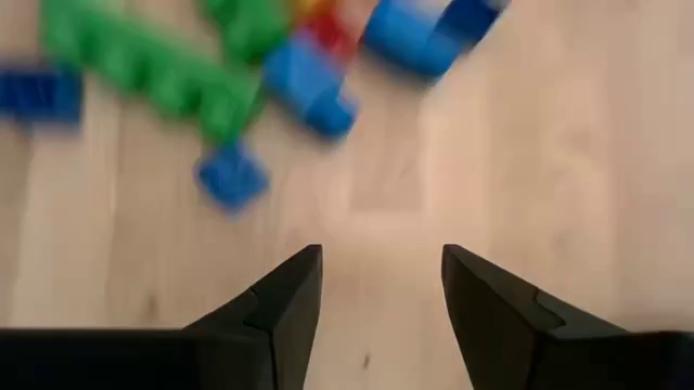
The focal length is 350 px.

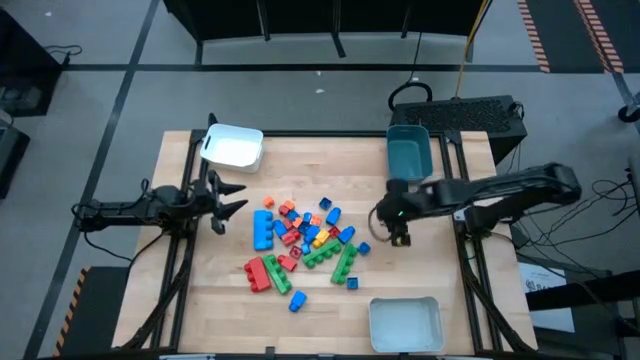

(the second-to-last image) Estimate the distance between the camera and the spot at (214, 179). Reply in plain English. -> Approximately 19.7 cm.
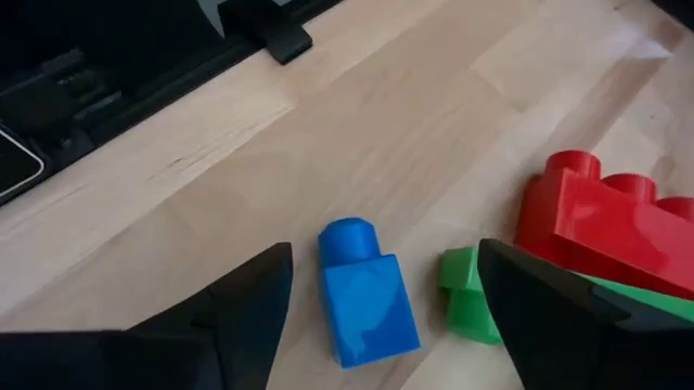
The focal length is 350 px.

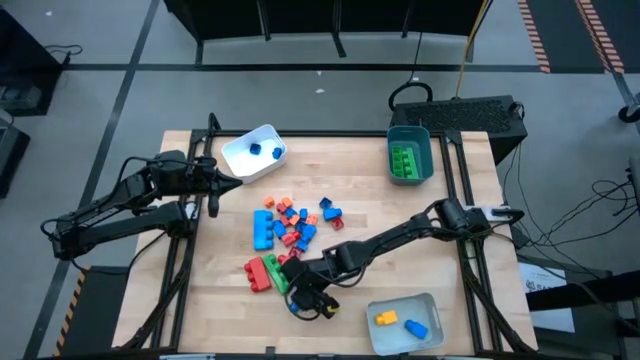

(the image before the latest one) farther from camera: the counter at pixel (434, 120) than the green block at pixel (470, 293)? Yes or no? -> yes
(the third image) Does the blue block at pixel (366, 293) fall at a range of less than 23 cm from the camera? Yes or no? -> yes
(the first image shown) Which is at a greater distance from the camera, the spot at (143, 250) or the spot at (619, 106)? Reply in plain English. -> Probably the spot at (619, 106).
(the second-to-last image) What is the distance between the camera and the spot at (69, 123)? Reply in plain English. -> Roughly 16.9 cm from the viewpoint.
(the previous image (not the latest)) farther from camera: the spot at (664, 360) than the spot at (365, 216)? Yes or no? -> no
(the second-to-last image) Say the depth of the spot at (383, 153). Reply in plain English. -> I'd say 20.2 cm.
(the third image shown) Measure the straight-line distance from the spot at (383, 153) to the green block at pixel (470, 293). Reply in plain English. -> Approximately 9.0 cm.
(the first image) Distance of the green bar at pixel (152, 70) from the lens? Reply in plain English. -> I'd estimate 19.6 cm.
